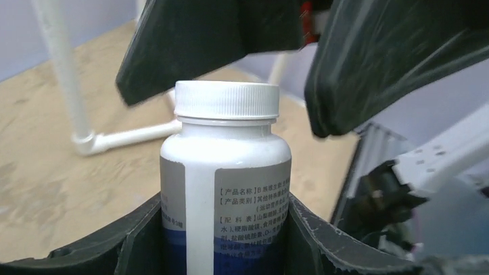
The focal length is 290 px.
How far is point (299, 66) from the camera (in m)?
0.756
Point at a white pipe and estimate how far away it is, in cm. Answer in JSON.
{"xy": [49, 9], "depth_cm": 32.5}
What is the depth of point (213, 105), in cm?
9.0
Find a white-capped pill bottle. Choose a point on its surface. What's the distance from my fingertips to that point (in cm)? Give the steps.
Where the fingertips would meet: pixel (227, 194), depth: about 14.8 cm
White-capped pill bottle: pixel (224, 159), depth: about 8.9 cm
Forward = object depth - fingertip depth = 8.9 - 14.8 = -5.9 cm
Right of the fingertips: about 0.2 cm
Down from the fingertips: about -2.0 cm
Distance = sqrt(forward^2 + right^2 + down^2) = sqrt((-5.9)^2 + 0.2^2 + (-2.0)^2) = 6.2 cm
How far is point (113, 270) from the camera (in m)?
0.073
